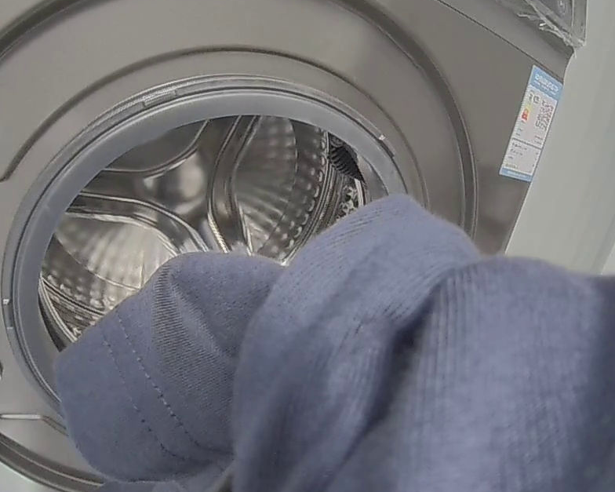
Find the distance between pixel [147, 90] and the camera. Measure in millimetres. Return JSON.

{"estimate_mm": 210}

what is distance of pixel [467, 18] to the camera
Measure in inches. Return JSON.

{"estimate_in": 10.5}

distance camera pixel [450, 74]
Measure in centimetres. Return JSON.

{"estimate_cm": 28.5}

